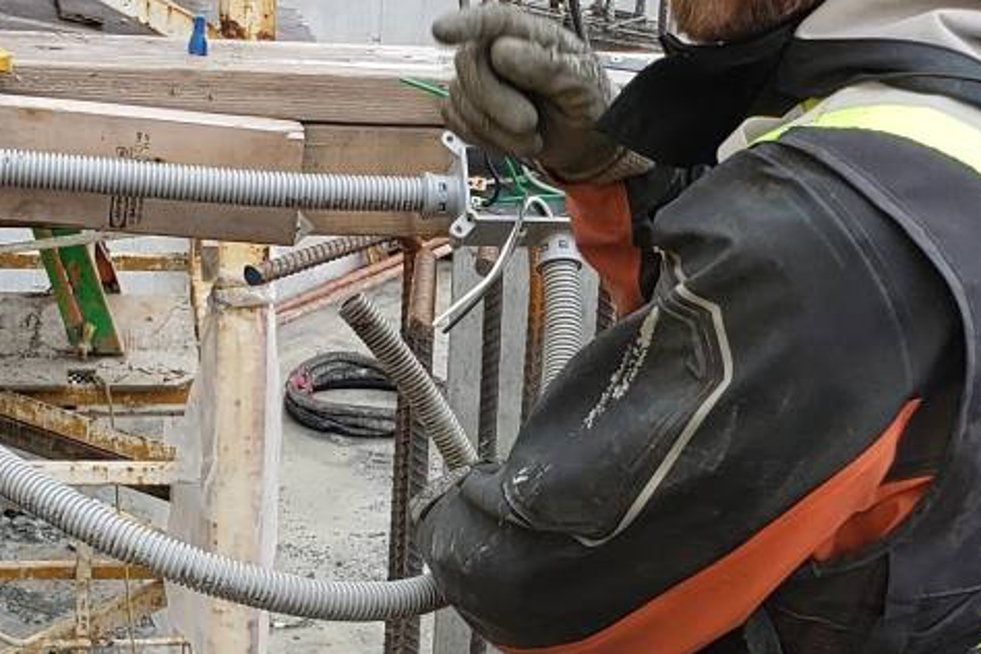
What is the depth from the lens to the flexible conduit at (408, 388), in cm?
250.4
